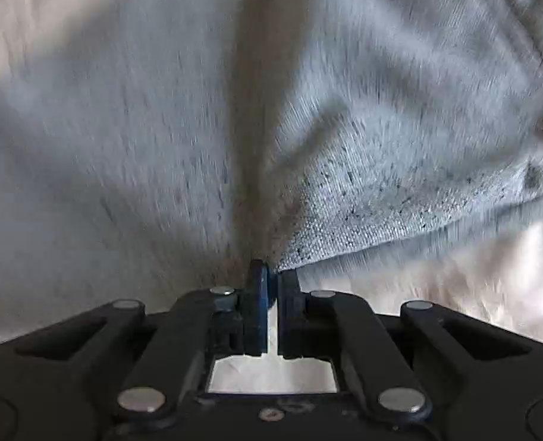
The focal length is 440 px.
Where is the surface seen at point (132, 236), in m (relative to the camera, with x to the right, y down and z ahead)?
(-0.065, 0.008, 0.200)

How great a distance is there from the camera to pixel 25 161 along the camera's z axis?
225mm

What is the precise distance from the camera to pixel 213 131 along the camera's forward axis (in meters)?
0.20

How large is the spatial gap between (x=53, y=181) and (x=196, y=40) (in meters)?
0.11

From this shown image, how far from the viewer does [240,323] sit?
10.2 centimetres

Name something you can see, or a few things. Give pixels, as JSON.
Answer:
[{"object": "pants", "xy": [440, 84]}]

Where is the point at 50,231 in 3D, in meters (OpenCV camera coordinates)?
(-0.114, 0.008, 0.210)

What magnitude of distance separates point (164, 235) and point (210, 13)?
4.81 inches

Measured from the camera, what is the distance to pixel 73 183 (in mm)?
213

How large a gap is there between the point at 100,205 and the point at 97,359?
0.15 meters

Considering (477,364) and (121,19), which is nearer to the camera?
(477,364)

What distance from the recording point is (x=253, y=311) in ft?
0.34

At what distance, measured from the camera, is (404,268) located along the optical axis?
0.579ft

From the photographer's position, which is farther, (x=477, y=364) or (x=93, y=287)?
(x=93, y=287)

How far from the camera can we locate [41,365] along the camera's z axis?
0.06 m

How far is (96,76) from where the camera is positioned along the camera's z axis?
22.8 cm

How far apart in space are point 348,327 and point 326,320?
15 mm
